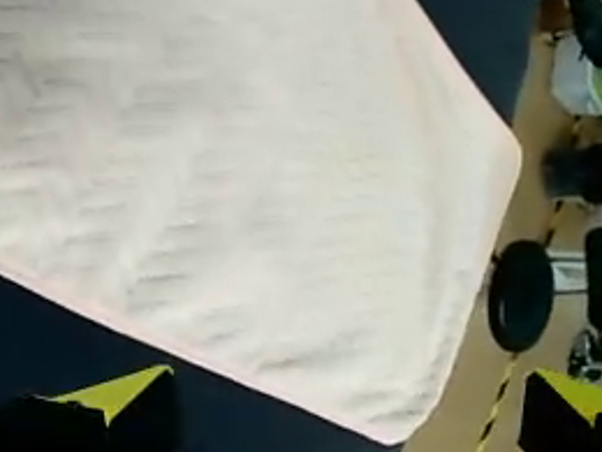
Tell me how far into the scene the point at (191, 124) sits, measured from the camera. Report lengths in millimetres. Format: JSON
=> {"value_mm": 283}
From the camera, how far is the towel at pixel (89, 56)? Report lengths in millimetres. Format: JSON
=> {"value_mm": 247}
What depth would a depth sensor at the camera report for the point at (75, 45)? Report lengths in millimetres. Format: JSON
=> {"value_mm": 242}
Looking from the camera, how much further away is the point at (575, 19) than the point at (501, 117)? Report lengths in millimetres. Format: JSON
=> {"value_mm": 826}
